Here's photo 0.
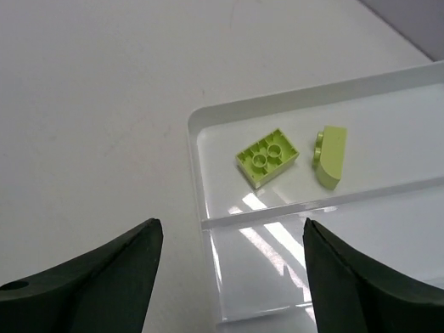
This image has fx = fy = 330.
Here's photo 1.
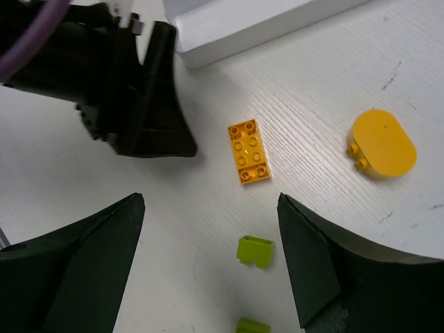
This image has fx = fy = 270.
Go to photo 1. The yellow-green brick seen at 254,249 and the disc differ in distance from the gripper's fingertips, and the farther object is the disc.
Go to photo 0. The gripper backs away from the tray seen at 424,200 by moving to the left.
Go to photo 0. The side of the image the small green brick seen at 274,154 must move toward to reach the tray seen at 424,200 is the right.
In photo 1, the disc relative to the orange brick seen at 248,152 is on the right.
